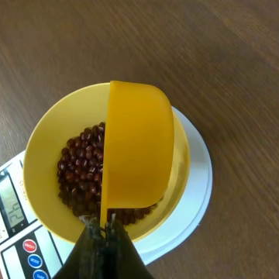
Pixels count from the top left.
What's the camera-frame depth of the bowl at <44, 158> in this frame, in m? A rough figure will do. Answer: Roughly 0.19 meters.
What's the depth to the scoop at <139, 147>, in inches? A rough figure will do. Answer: Estimated at 4 inches.
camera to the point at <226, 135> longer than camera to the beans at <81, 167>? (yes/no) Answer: yes
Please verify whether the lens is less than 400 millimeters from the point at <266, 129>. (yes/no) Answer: yes
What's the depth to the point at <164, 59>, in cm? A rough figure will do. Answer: Approximately 30 centimeters.
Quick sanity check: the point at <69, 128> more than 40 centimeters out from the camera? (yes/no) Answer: no
